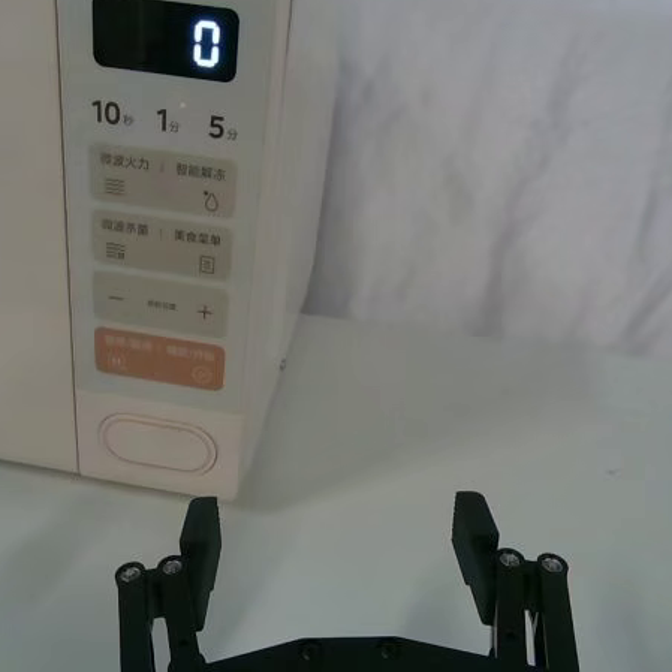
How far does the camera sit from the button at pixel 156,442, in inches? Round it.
11in, roughly.
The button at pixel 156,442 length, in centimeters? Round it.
It's about 6cm long.
